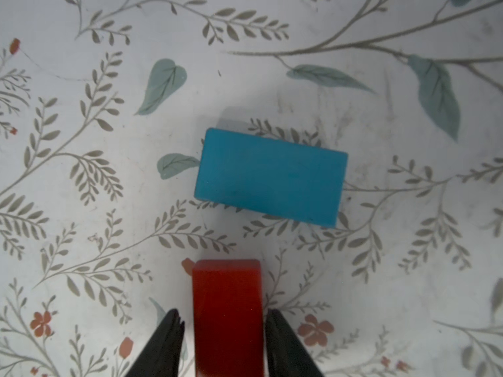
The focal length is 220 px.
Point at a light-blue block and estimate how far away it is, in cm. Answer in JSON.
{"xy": [280, 178], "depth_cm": 9.2}
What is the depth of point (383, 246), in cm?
10.1
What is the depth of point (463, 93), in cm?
10.0
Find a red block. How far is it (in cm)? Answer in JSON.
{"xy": [227, 282], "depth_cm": 9.0}
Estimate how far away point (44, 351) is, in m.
0.117
